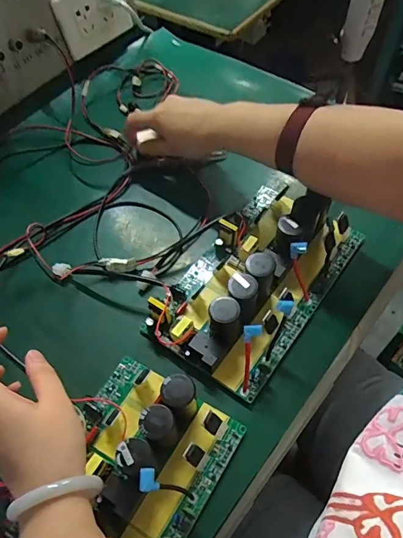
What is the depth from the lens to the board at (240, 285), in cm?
42.3
